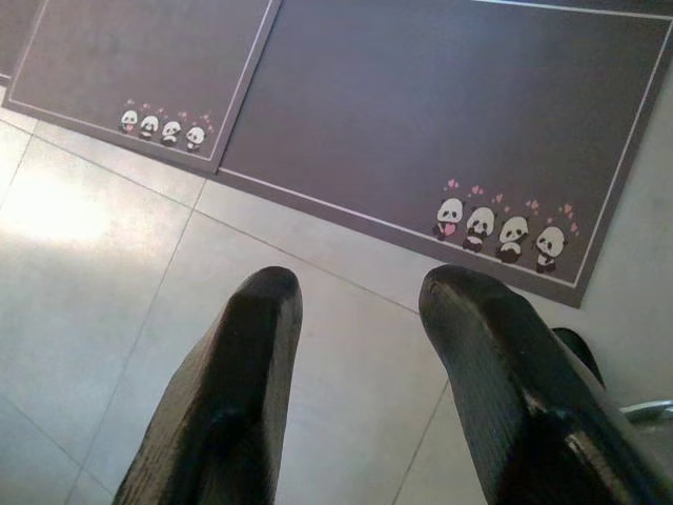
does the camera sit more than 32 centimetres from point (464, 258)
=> Yes.
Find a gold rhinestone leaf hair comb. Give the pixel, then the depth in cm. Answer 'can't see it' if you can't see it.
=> can't see it
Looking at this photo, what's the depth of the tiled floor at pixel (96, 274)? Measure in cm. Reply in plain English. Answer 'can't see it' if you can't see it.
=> Roughly 88.8 centimetres.
